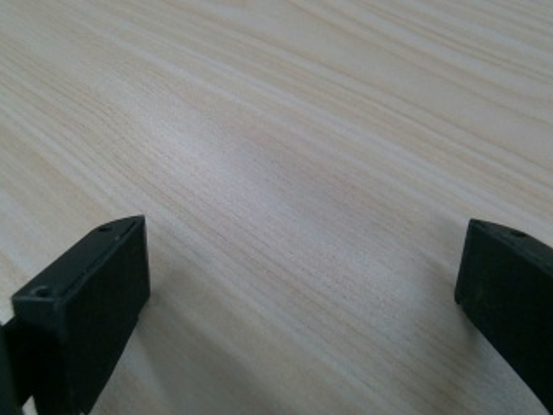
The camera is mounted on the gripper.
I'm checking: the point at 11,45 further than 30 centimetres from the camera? No.
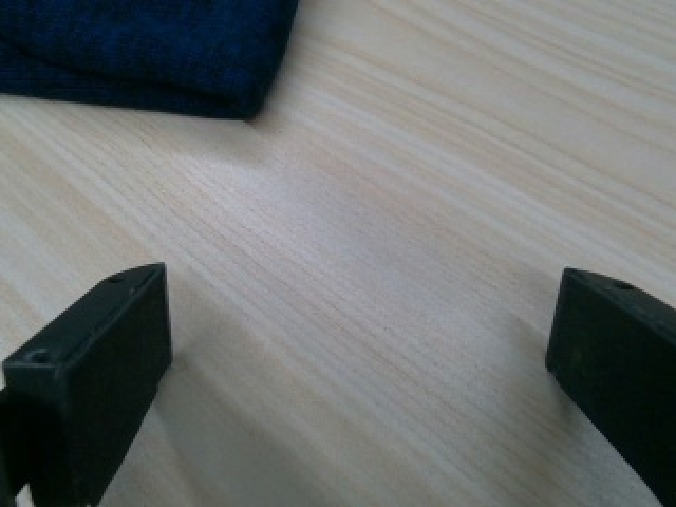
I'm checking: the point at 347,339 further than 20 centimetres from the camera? No.
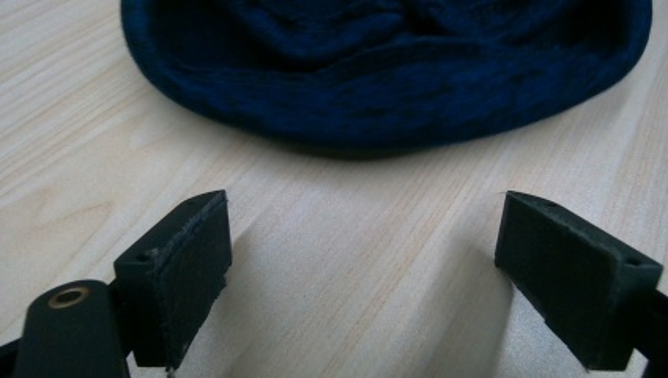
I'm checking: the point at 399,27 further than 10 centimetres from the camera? Yes.
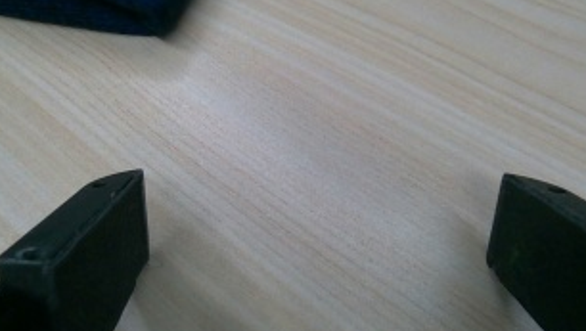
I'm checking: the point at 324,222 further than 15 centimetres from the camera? No.
